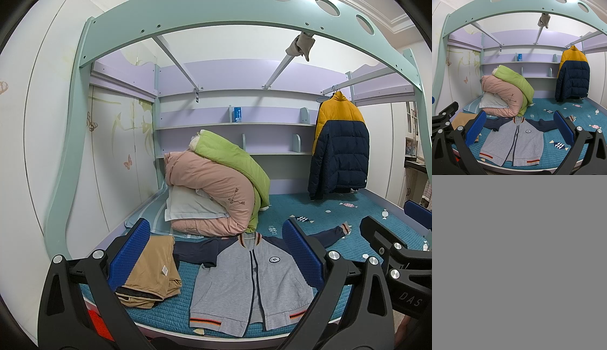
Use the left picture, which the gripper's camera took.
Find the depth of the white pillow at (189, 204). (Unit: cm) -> 91.4 centimeters
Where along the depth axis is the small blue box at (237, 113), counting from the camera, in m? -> 1.257 meters
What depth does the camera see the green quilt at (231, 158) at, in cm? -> 98.7 centimeters
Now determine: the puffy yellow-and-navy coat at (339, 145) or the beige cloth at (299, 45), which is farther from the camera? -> the puffy yellow-and-navy coat
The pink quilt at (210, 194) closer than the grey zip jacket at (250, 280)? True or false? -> false
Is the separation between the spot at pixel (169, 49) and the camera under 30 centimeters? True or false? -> false
